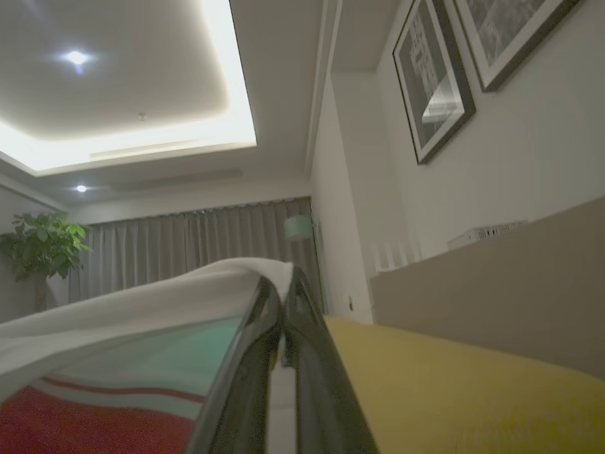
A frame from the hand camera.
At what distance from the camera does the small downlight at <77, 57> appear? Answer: 6.5 ft
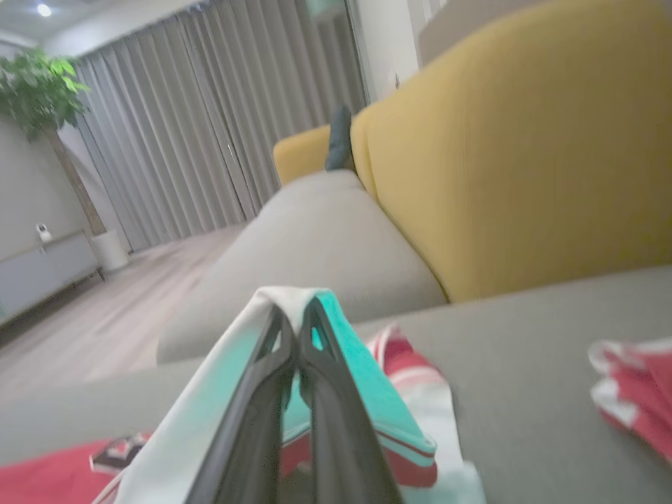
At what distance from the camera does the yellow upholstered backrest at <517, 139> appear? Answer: 1.5 ft
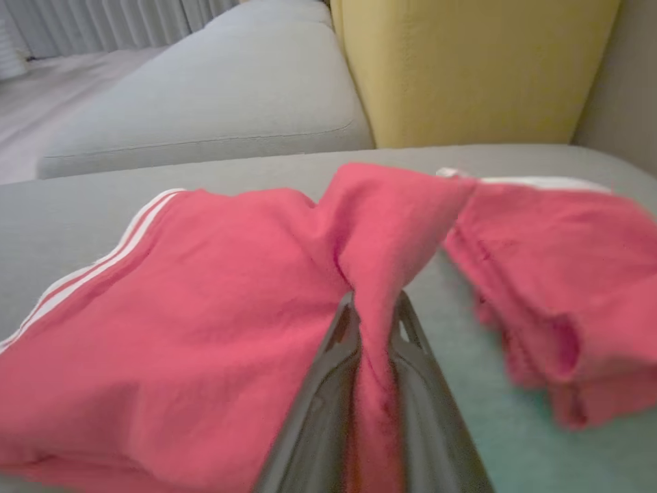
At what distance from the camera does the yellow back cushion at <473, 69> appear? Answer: 1.4 ft
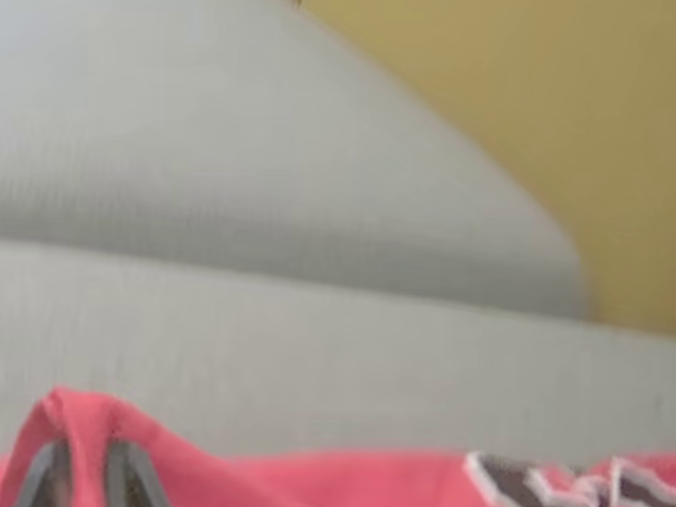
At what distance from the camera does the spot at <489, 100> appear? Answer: 3.2 ft
